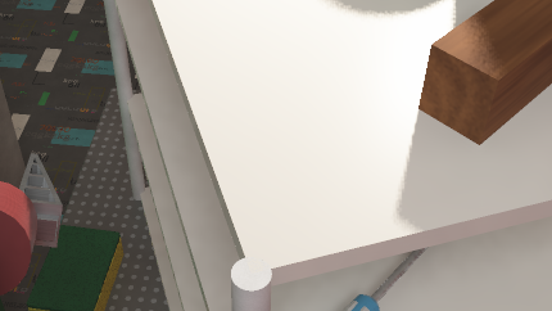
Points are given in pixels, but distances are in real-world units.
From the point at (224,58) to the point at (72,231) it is 51cm.
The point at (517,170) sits 34cm from the camera.
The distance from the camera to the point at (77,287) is 80cm.
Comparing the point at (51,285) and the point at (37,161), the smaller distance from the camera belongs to the point at (37,161).
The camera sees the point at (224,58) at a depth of 39cm.
